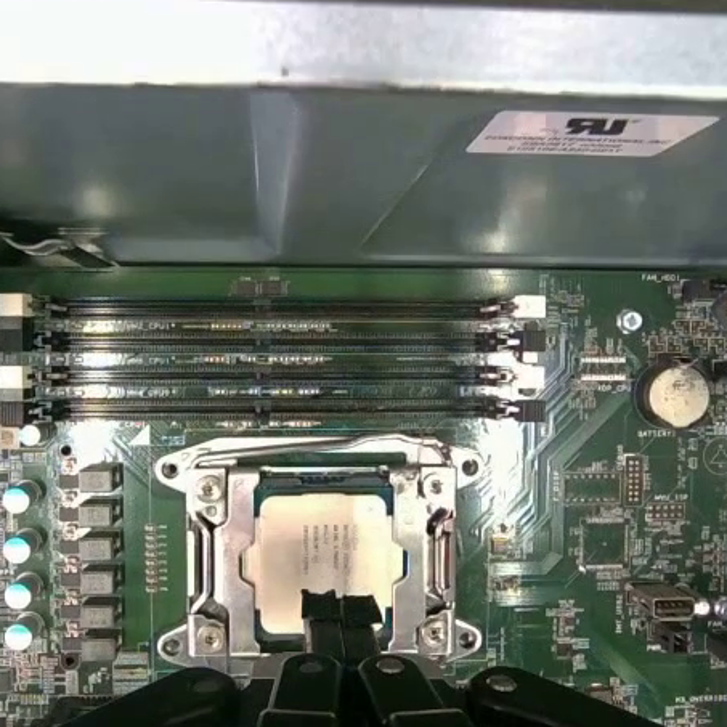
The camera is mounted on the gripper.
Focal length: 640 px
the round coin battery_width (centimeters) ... 2.4
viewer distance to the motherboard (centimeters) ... 20.8
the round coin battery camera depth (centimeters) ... 20.1
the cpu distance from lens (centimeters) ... 19.4
